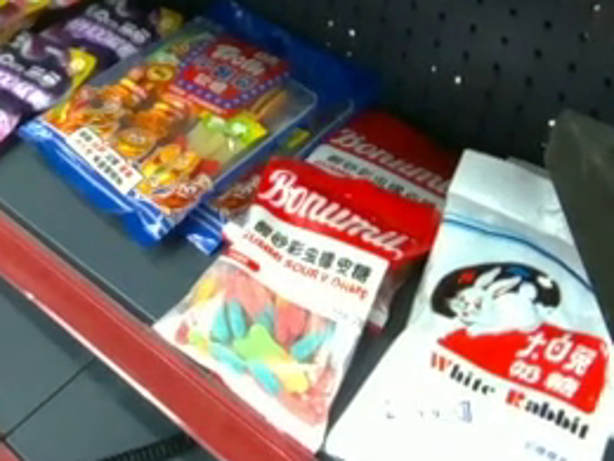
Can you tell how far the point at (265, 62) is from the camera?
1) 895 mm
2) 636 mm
2
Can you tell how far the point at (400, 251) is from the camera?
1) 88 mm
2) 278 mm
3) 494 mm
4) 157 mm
3
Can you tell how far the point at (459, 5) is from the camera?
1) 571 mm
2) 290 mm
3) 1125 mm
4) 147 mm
1
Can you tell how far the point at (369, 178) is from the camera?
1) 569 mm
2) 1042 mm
1
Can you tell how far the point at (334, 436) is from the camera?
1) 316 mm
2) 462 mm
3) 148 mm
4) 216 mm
2
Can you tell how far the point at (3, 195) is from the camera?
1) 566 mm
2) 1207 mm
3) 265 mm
1
